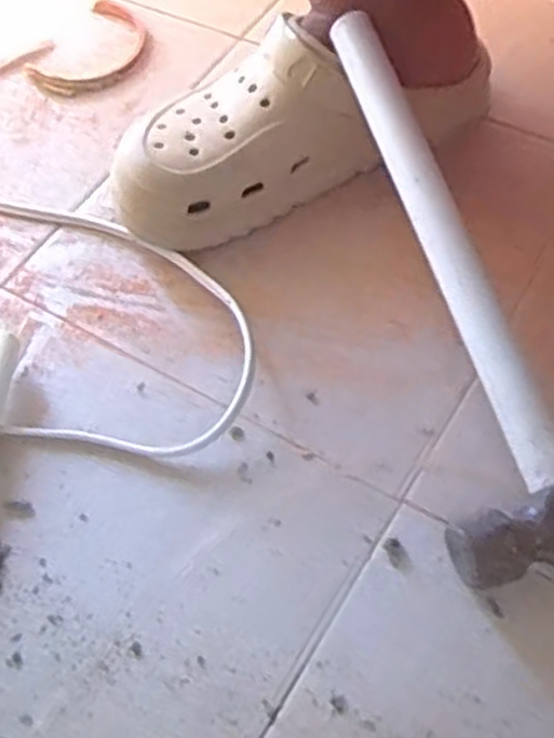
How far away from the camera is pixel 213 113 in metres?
0.51

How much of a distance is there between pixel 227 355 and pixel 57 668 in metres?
0.20

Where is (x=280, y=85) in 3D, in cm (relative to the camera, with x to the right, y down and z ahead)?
(0.2, -17.4, 49.0)

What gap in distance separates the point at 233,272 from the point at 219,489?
0.15 m

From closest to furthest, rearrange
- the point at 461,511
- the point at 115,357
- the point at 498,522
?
the point at 498,522 < the point at 461,511 < the point at 115,357

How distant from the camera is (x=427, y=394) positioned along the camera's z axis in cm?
46.0

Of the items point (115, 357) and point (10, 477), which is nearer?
point (10, 477)

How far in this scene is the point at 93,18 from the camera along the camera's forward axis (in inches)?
26.59

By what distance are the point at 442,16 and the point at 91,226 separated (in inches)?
10.53

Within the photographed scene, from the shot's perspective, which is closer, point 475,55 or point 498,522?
point 498,522

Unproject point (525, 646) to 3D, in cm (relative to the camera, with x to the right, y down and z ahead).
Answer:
(11.7, 13.2, 37.8)

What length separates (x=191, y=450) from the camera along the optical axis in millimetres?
437

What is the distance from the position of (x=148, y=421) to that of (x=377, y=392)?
0.439ft

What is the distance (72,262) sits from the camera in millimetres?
520

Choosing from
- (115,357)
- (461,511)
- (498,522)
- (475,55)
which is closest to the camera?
(498,522)

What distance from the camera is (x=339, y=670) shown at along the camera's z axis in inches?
14.72

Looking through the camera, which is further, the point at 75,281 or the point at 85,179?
the point at 85,179

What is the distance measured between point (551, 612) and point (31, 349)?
1.072 ft

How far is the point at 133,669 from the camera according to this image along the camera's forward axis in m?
0.37

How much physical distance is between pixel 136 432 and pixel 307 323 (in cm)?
12.4

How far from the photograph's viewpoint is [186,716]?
361 millimetres

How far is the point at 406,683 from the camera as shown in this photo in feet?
1.21

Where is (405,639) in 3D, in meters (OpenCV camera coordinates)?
(0.062, 0.131, 0.383)
